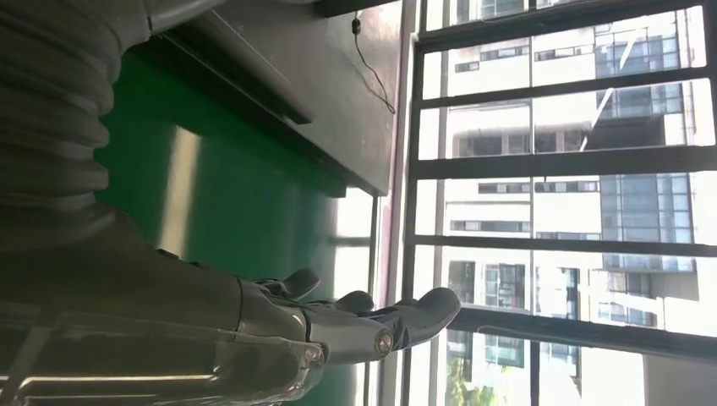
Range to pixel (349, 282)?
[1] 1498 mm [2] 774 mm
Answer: 2
